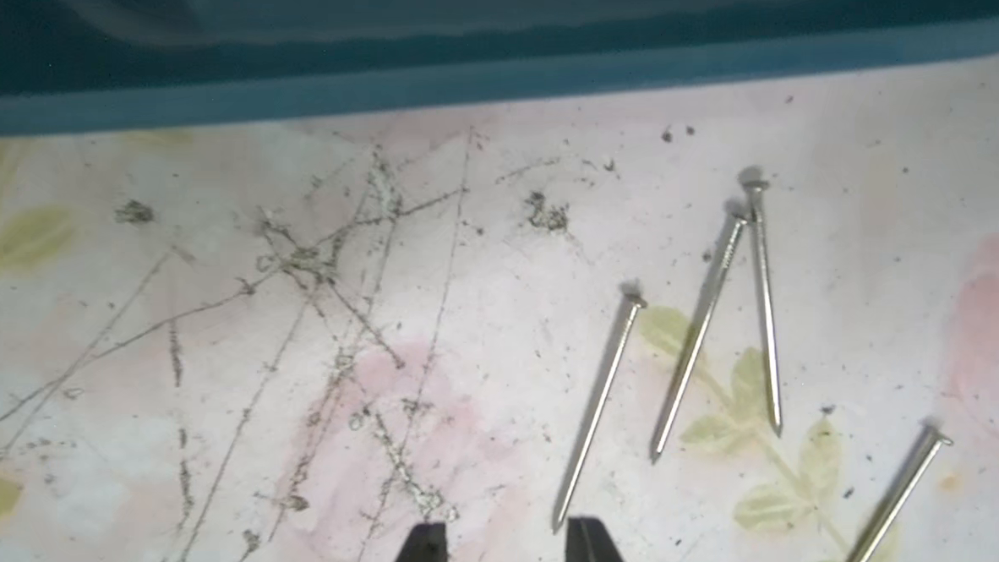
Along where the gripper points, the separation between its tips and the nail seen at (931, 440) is 7 centimeters.
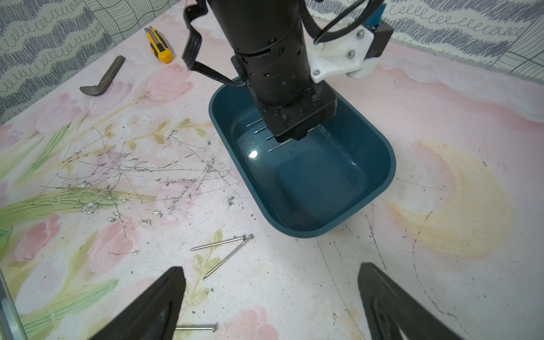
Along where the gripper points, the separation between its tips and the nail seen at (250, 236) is 12 centimeters.
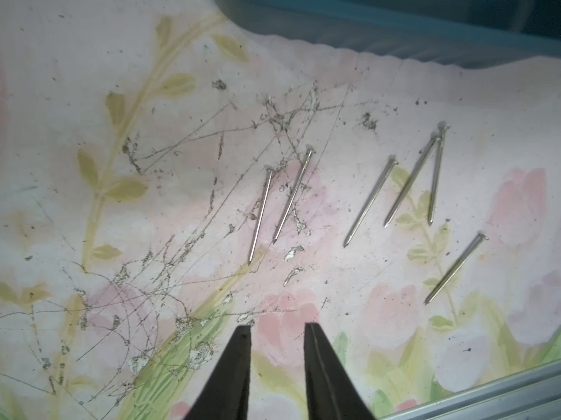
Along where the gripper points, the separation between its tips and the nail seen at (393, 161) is 11 centimeters.
